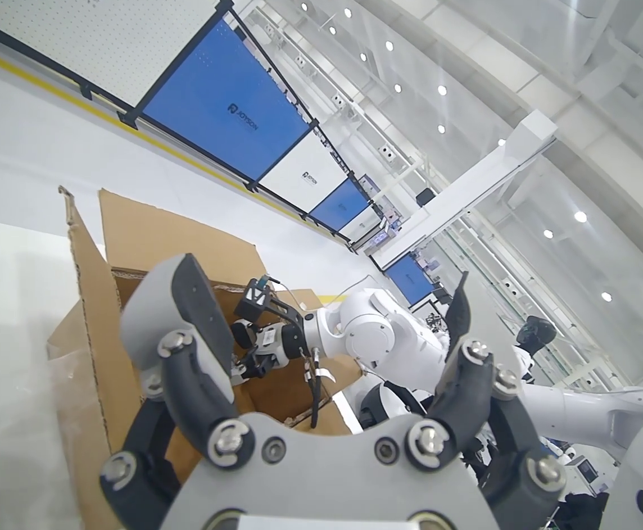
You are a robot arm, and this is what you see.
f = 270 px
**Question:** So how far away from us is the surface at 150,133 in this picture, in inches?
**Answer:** It's about 85 inches away.

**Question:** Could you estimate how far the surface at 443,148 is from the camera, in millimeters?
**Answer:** 6015 millimeters, roughly.

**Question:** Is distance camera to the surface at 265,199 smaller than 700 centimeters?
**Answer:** yep

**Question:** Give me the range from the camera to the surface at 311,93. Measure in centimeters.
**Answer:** The surface at 311,93 sits about 588 centimeters away.

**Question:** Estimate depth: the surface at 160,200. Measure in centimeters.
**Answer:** Its depth is about 178 centimeters.

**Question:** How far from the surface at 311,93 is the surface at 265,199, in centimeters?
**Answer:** Best guess: 385 centimeters.

